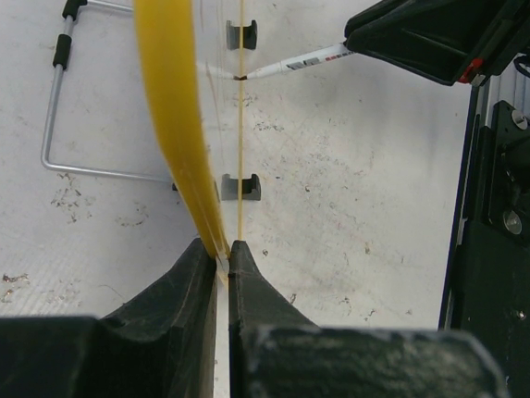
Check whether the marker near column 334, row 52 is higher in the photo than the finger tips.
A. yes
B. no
A
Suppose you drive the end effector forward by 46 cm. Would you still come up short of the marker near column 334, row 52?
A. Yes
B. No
B
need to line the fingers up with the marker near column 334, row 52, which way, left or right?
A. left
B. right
B
